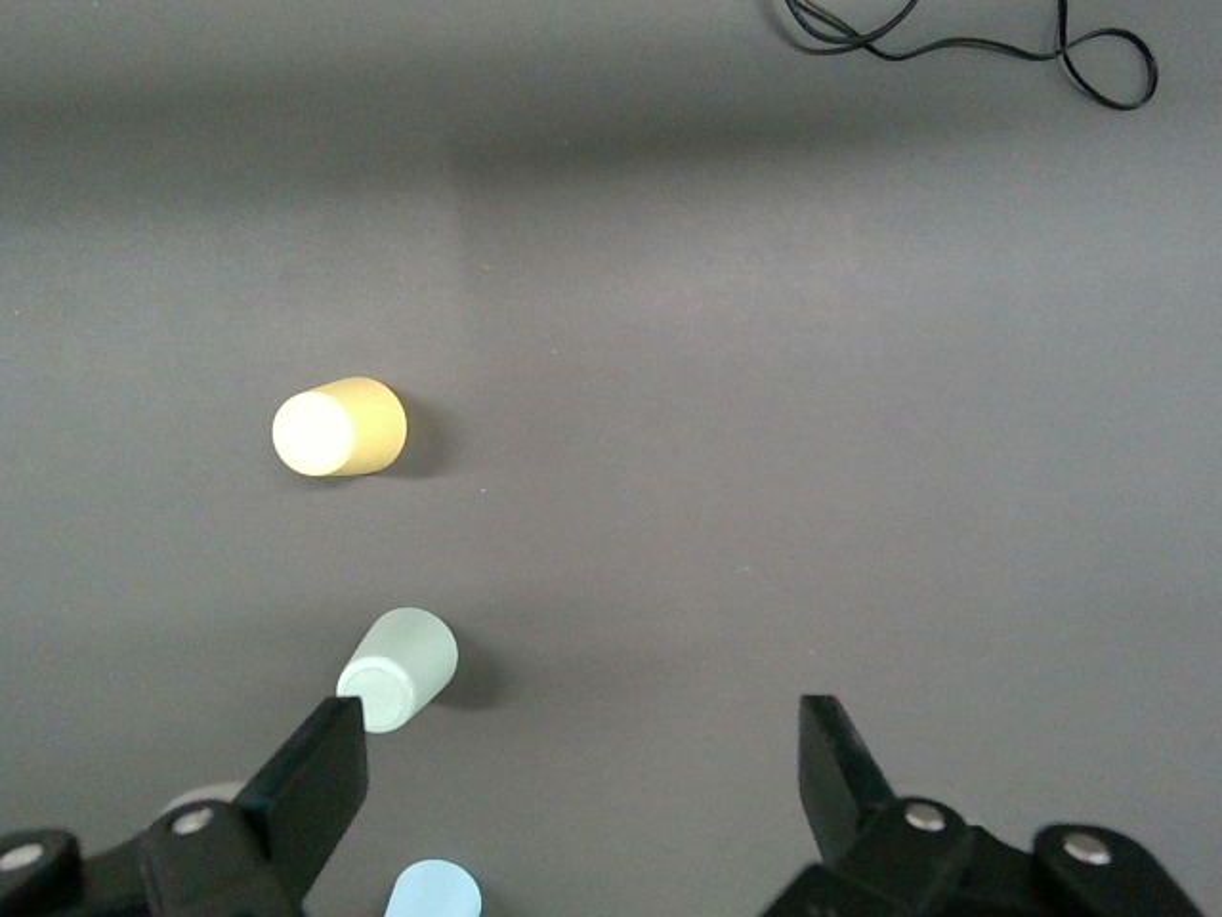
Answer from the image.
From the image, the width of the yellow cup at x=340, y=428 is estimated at 6.8 cm.
